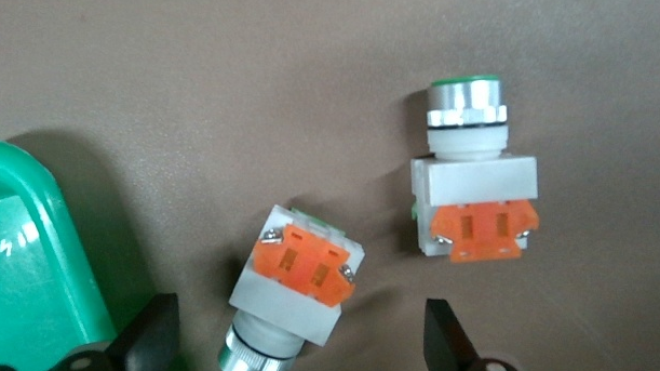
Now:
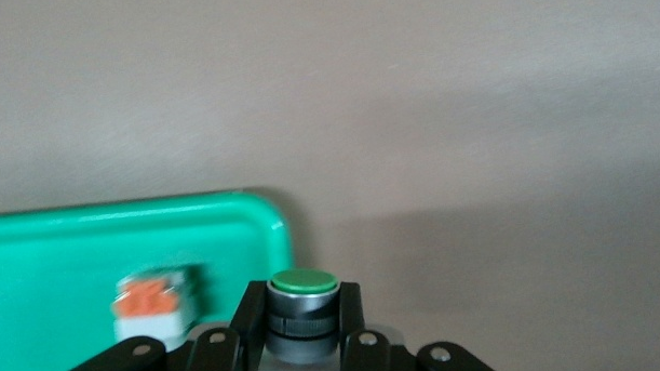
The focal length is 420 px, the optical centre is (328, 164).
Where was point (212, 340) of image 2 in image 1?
on the gripper
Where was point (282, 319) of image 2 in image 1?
moved
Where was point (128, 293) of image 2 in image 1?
out of view
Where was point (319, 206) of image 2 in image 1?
[107, 143]
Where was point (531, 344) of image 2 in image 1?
[487, 277]
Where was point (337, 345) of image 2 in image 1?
moved
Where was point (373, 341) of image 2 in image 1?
on the gripper
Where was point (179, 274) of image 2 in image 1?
out of view
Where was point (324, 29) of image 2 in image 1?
out of view
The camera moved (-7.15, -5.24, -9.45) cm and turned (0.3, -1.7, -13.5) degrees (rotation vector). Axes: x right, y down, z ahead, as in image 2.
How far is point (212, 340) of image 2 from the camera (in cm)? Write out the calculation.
Same point in image 1: it moves with the camera, so can't triangulate
Estimated depth ~ 11.6 cm
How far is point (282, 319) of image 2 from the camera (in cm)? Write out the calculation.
Same point in image 1: it moved, so can't triangulate
Estimated depth ~ 14.7 cm
